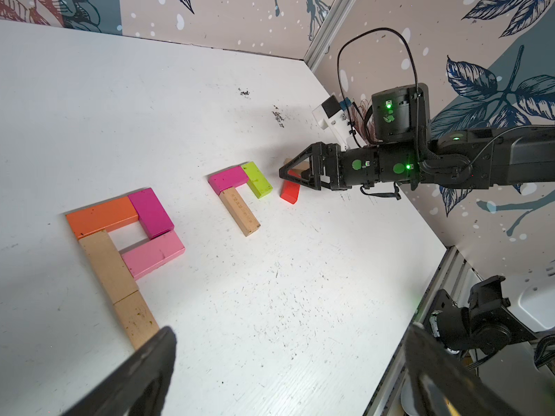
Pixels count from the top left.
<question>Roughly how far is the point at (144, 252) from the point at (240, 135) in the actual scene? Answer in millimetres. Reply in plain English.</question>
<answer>My estimate is 274 mm.</answer>
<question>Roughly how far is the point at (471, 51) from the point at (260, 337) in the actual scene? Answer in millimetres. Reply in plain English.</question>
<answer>My estimate is 688 mm.</answer>
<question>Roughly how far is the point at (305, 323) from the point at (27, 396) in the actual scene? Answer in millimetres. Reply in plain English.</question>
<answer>My estimate is 278 mm.</answer>
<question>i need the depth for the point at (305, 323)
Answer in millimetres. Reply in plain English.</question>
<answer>Roughly 337 mm from the viewpoint.</answer>
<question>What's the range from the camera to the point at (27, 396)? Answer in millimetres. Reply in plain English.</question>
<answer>Maybe 202 mm.</answer>
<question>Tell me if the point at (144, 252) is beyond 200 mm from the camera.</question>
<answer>yes</answer>
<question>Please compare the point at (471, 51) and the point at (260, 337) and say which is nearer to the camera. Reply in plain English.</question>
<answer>It looks like the point at (260, 337) is nearer.</answer>
